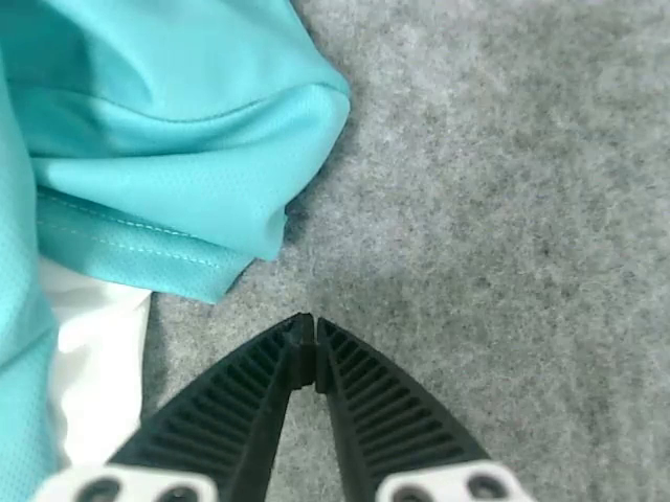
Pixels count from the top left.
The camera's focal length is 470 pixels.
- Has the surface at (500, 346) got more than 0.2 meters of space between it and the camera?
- no
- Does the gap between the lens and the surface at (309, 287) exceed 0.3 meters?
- no
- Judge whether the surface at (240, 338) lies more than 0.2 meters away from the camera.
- no
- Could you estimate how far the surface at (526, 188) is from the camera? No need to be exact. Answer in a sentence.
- The range from the camera to the surface at (526, 188) is 0.14 meters.
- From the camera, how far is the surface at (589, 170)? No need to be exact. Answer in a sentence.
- Judging by eye, the surface at (589, 170) is 0.14 meters from the camera.
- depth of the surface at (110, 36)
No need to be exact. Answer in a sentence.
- The distance from the camera to the surface at (110, 36) comes out to 0.12 meters.
